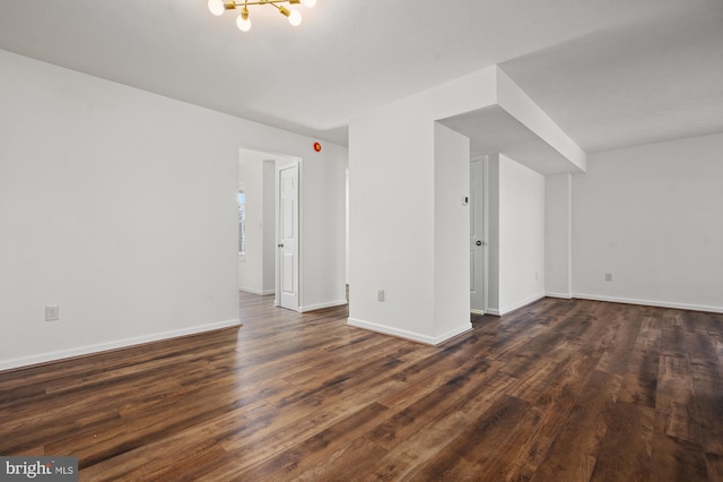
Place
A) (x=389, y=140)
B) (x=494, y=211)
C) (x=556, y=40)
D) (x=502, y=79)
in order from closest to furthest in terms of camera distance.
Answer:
(x=556, y=40) → (x=502, y=79) → (x=389, y=140) → (x=494, y=211)

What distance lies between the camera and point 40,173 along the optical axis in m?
2.79

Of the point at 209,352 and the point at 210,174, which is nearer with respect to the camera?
the point at 209,352

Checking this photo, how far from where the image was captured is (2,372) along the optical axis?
2592mm

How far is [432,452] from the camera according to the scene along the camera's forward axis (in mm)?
1646

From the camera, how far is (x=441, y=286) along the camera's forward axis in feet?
11.2

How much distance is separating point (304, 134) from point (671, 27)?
3839 mm

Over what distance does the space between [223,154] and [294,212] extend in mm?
1276

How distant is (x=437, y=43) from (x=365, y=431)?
8.73ft

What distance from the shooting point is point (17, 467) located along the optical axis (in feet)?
5.00

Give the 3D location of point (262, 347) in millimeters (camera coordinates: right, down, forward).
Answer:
(-946, 1022, 3199)

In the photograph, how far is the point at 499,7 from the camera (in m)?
2.11

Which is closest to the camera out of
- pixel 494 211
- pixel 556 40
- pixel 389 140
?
pixel 556 40

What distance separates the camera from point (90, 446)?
1680 millimetres

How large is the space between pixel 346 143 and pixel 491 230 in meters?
2.56

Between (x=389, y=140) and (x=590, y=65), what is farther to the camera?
(x=389, y=140)

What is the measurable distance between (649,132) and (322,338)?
5.23 m

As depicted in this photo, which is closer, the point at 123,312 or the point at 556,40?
the point at 556,40

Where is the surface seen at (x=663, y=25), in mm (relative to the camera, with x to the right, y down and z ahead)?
(2079, -1480, 2299)

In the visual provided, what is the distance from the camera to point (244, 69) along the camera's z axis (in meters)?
2.93

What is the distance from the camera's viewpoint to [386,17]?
2.21m

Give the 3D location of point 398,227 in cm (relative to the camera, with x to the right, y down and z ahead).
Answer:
(40, -14, 362)

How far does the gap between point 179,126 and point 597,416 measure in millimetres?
4359
